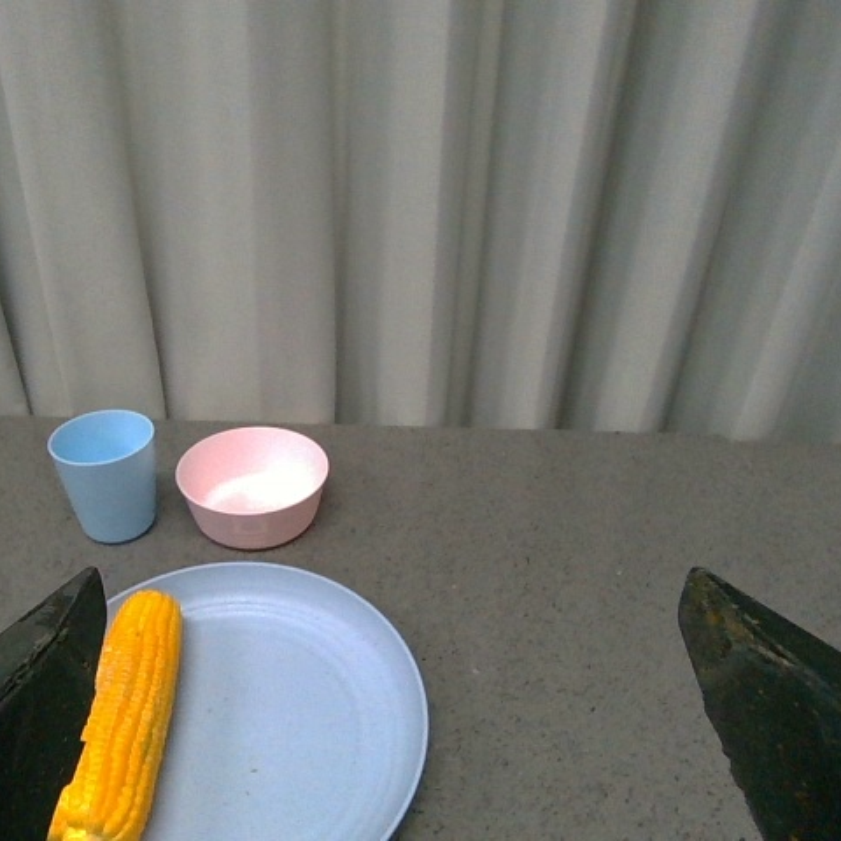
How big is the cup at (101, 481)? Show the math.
Real span ~ 10.2 cm
Opposite edges: (101, 410), (101, 542)
Apparent span = 542 - 410 = 132 px
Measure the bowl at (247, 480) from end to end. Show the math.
Real span ~ 11.2 cm
Opposite edges: (179, 487), (321, 487)
Apparent span = 321 - 179 = 142 px
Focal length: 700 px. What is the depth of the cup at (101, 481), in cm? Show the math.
Distance = focal length * real span / apparent span = 700 * 10.2 / 132 = 54.1 cm
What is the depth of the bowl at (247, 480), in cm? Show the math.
Distance = focal length * real span / apparent span = 700 * 11.2 / 142 = 55.2 cm
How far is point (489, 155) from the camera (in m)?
0.601
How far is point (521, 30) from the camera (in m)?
0.542
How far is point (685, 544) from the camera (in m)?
0.531
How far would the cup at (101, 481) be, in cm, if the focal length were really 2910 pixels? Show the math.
Distance = focal length * real span / apparent span = 2910 * 10.2 / 132 = 224.9 cm
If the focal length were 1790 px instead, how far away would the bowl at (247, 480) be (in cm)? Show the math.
Distance = focal length * real span / apparent span = 1790 * 11.2 / 142 = 141.2 cm
